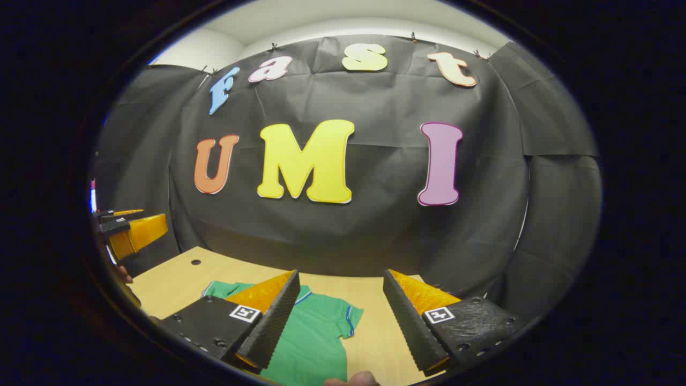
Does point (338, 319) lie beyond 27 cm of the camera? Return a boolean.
True
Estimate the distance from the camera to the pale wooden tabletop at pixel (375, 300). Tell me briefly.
I'd say 47.4 cm.
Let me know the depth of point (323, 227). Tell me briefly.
Estimated at 56.7 cm.
